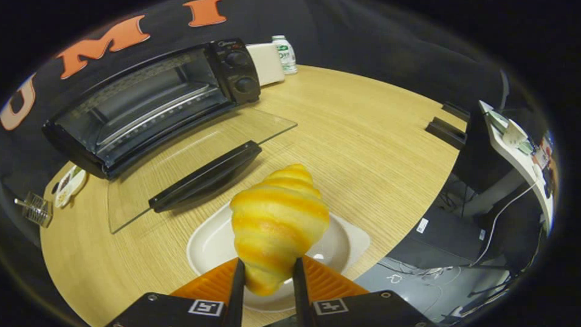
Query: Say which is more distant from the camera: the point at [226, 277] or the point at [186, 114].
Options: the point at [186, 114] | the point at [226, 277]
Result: the point at [186, 114]
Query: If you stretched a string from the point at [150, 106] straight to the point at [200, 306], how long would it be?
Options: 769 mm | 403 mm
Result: 403 mm
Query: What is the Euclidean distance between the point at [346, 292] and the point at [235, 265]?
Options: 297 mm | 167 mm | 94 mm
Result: 94 mm
